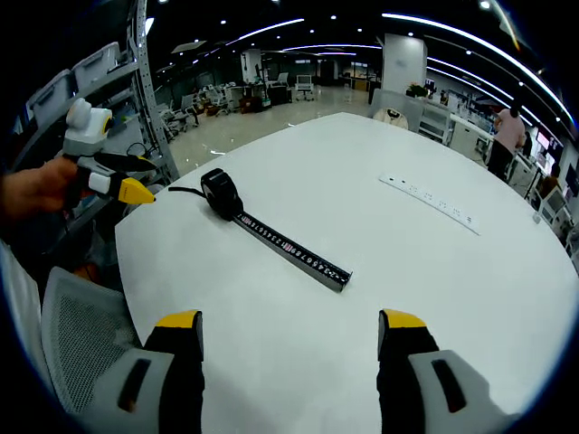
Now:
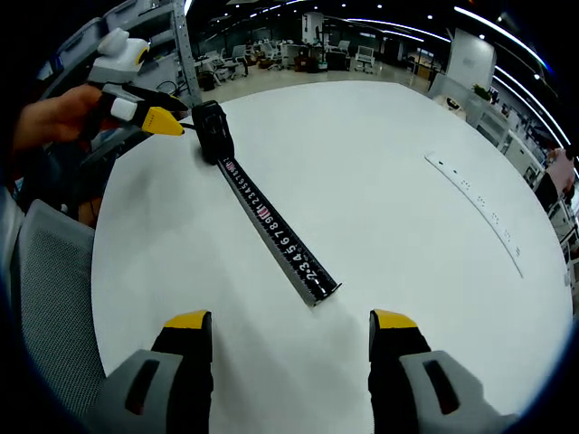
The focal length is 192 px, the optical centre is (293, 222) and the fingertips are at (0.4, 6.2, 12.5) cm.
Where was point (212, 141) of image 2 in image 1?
[227, 203]
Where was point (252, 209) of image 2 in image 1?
[279, 246]
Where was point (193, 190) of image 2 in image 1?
[221, 243]
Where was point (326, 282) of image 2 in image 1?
[342, 275]
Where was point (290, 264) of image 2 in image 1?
[318, 271]
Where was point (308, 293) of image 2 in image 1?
[335, 283]
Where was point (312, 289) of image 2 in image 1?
[337, 281]
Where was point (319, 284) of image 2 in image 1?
[339, 277]
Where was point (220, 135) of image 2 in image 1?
[233, 198]
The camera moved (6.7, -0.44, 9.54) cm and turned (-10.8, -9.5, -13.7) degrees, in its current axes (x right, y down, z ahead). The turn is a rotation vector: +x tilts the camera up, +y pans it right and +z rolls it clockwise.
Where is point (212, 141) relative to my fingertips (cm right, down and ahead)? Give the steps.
Match in image 1: (227, 203)
Lens distortion: too large to triangulate
Depth ~ 23.2 cm
Right of the camera ~ -11.3 cm
Down from the camera ~ -11.3 cm
Offset = (right, down, depth) - fingertips = (-11.3, -11.3, 23.2) - (0.4, 6.2, 12.5) = (-11.7, -17.5, 10.7) cm
Between the fingers? no
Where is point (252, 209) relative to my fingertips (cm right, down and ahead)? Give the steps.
Match in image 1: (279, 246)
Lens distortion: small
Without the rotation = (279, 246) rotated by (10.8, 9.5, 13.7) degrees = (310, 210)
Shift in x = 310 - 252 = 58 px
Pixels from centre = 310 - 293 = 17 px
Depth = (focal length * move right - pixels from centre * move ahead) / shift = (192 * 6.7 - 17 * 9.54) / 58 = (1286.4 - 162.18) / 58 = 1124.22 / 58 = 19.4 cm
Right of the camera = (x - centre x) * depth / focal length = (252 - 293) * 19.4 / 192 = -4.1 cm
Down from the camera = (y - centre y) * depth / focal length = (209 - 222) * 19.4 / 192 = -1.3 cm
Offset = (right, down, depth) - fingertips = (-4.1, -1.3, 19.4) - (0.4, 6.2, 12.5) = (-4.5, -7.5, 6.9) cm
Between the fingers? no
